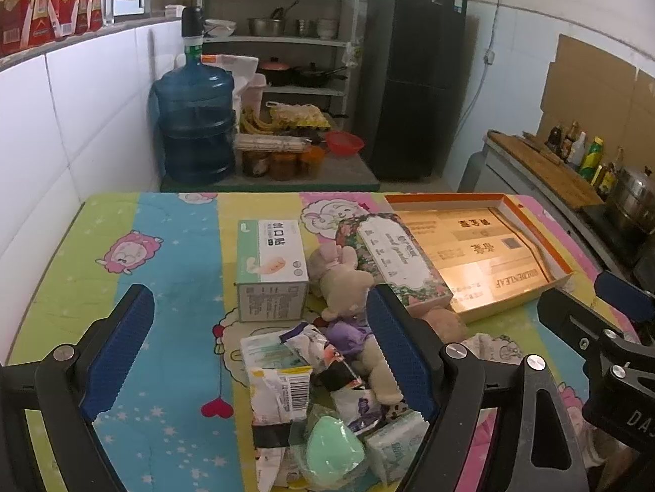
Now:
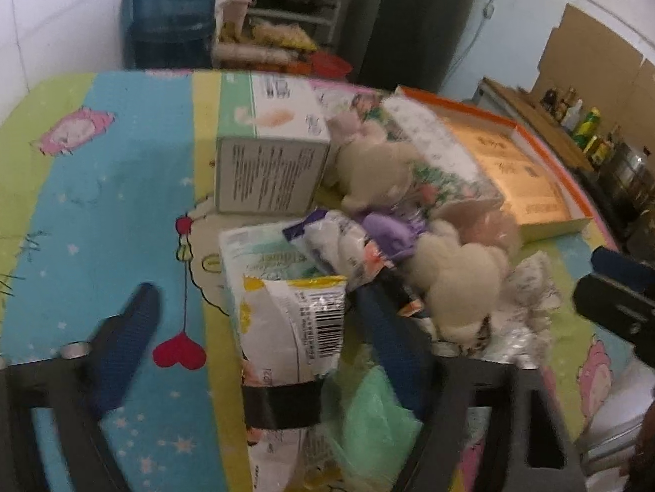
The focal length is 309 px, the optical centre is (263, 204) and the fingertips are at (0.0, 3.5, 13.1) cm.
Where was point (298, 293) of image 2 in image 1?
[282, 377]
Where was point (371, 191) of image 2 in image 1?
[339, 307]
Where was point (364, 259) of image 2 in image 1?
[324, 356]
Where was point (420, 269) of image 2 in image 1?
[367, 358]
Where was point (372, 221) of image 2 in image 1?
[337, 328]
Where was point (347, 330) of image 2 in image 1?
[310, 396]
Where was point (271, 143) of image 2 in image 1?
[270, 285]
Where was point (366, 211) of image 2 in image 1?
[336, 320]
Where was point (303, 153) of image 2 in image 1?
[291, 288]
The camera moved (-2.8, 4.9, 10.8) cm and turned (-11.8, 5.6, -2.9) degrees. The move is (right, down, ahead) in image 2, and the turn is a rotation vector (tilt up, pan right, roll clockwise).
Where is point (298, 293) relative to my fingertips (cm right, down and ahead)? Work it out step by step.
Match in image 1: (282, 377)
Lens distortion: significant, but it mostly cancels in the depth
With the camera's turn undone = (282, 377) rotated by (11.8, -5.6, 2.9) degrees = (245, 301)
Shift in x = 245 - 298 = -53 px
Pixels from centre = 245 - 263 = -18 px
Depth = (focal length * move right - pixels from centre * move ahead) / shift = (309 * (-2.8) - (-18) * 10.8) / (-53) = (-865.2 - (-194.4)) / (-53) = -670.8 / (-53) = 12.7 cm
Right of the camera ~ 1.5 cm
Down from the camera ~ 3.8 cm
Offset = (right, down, depth) - fingertips = (1.5, 3.8, 12.7) - (0.0, 3.5, 13.1) = (1.5, 0.3, -0.4) cm
Between the fingers? yes
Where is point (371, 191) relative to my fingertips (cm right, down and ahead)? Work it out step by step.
Match in image 1: (339, 307)
Lens distortion: small
With the camera's turn undone = (339, 307) rotated by (11.8, -5.6, 2.9) degrees = (301, 241)
Shift in x = 301 - 371 = -70 px
Pixels from centre = 301 - 263 = 38 px
Depth = (focal length * move right - pixels from centre * move ahead) / shift = (309 * (-2.8) - 38 * 10.8) / (-70) = (-865.2 - 410.4) / (-70) = -1275.6 / (-70) = 18.2 cm
Right of the camera ~ 6.7 cm
Down from the camera ~ -0.8 cm
Offset = (right, down, depth) - fingertips = (6.7, -0.8, 18.2) - (0.0, 3.5, 13.1) = (6.7, -4.3, 5.1) cm
Between the fingers? no
